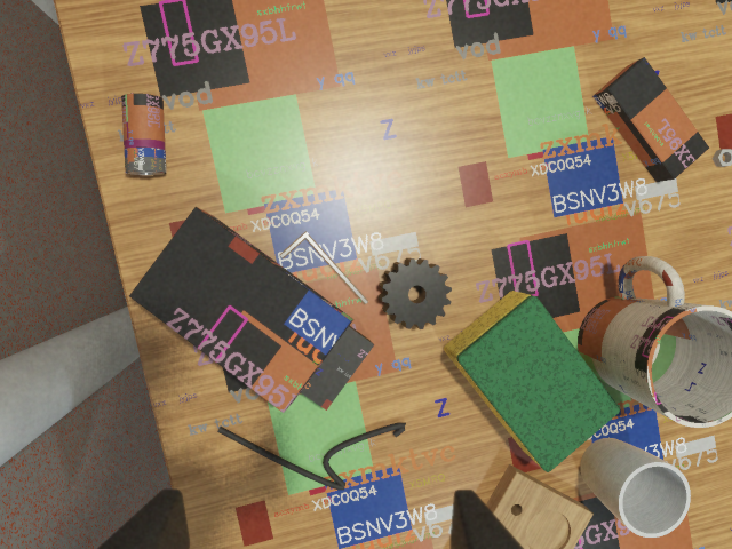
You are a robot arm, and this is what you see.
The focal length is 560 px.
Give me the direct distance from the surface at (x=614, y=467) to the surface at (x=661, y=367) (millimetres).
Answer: 88 millimeters
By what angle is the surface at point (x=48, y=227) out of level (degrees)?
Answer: 90 degrees
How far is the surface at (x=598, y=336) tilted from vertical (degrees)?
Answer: 3 degrees
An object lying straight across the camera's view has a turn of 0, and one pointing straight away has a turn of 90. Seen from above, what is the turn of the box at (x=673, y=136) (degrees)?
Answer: 49 degrees
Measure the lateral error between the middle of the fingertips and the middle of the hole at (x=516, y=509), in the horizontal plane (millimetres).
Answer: 216 millimeters
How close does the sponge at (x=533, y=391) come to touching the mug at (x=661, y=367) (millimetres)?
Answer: 7 millimeters
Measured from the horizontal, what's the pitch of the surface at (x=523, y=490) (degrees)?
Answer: 0 degrees
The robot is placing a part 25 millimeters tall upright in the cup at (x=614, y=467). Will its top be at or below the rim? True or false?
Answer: True
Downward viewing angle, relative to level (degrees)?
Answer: 82 degrees
